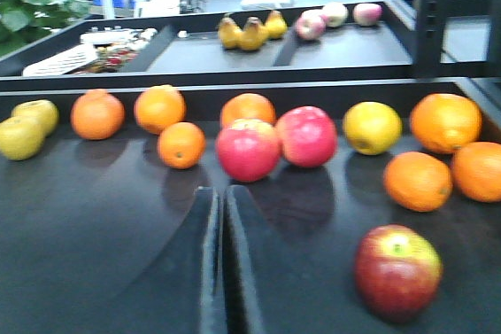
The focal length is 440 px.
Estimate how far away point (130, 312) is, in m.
0.06
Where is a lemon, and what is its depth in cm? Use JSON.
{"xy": [373, 126], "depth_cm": 66.8}
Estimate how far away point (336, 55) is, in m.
1.24
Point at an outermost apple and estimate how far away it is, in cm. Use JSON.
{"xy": [398, 267], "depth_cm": 38.1}
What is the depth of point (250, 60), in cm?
126.9
